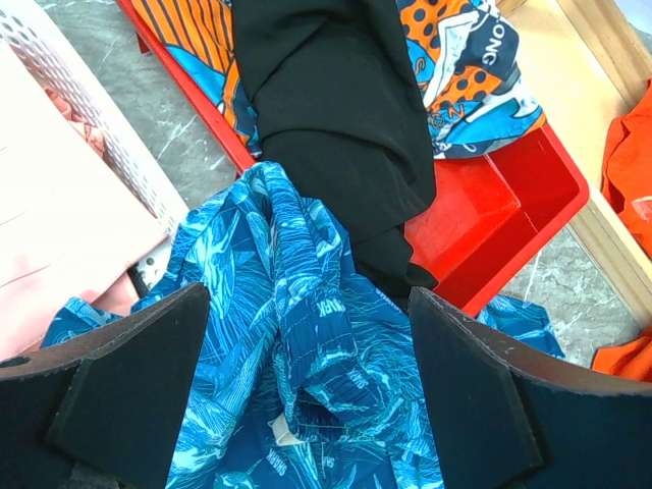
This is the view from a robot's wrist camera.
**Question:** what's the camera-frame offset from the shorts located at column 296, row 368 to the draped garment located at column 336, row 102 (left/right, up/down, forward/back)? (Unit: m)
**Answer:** Right 0.025 meters, up 0.182 meters, forward 0.100 meters

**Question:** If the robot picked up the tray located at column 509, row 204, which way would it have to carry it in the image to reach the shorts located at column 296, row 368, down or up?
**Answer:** Down

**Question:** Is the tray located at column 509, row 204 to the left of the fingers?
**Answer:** No

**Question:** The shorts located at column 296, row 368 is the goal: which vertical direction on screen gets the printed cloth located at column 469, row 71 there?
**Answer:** Down

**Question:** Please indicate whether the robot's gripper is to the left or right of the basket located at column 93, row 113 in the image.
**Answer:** Right

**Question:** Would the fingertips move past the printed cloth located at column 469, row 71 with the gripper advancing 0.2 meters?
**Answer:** No

